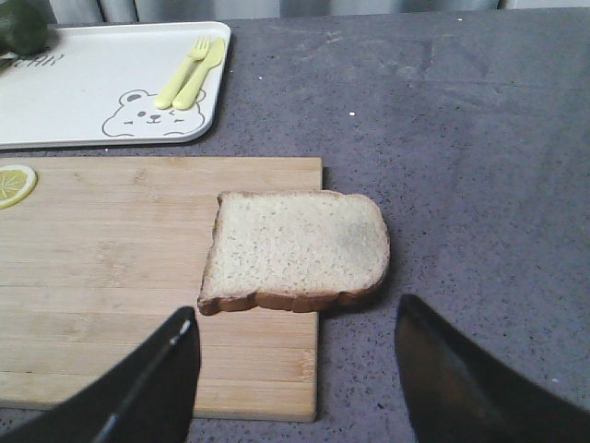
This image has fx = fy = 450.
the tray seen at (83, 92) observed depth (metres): 0.56
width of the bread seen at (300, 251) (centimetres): 13
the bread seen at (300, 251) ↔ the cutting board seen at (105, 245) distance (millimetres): 163
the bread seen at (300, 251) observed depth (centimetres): 34
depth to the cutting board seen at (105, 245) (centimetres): 38
